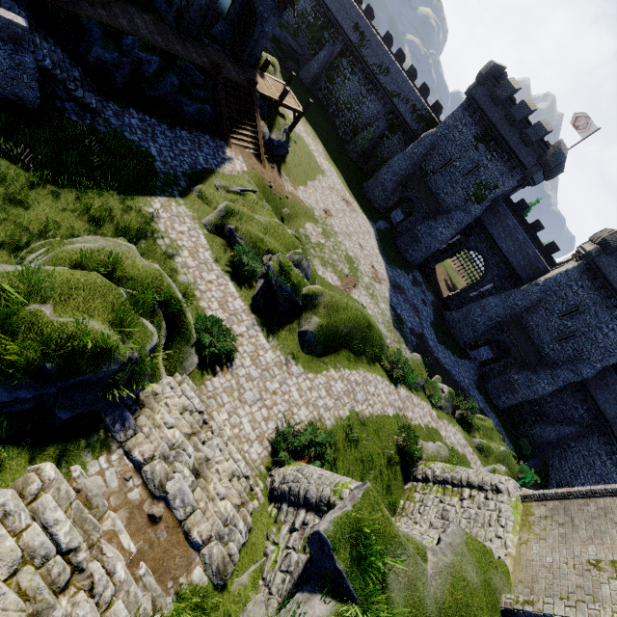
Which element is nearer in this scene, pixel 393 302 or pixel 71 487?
pixel 71 487

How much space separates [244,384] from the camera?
1191 cm

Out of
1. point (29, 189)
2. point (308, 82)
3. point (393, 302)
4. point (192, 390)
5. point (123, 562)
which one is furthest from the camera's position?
point (308, 82)

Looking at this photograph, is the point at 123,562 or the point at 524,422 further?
the point at 524,422

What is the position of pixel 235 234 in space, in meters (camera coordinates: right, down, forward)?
(-3.68, -3.73, 15.59)

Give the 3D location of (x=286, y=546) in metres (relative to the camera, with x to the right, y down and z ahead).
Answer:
(-0.57, 6.25, 8.11)

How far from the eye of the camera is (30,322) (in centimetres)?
577

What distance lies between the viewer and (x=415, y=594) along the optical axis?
23.4 ft

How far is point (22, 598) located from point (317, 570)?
16.8ft

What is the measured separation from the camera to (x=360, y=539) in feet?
22.6

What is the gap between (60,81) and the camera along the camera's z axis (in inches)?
508

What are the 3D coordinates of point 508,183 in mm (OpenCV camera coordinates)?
(20254, -12640, 31234)

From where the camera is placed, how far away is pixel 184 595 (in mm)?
6223

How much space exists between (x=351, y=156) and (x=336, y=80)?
11.1 meters

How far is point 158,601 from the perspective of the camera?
6020 mm

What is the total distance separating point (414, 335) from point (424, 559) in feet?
74.6

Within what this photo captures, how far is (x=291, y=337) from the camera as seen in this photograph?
14.8m

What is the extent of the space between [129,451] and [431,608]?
309 inches

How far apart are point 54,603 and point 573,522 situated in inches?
553

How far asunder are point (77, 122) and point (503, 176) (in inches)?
1384

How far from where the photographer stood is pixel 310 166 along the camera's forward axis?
1254 inches

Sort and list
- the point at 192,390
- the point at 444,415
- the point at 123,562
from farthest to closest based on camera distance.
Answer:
the point at 444,415
the point at 192,390
the point at 123,562

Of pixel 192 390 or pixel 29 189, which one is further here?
pixel 29 189
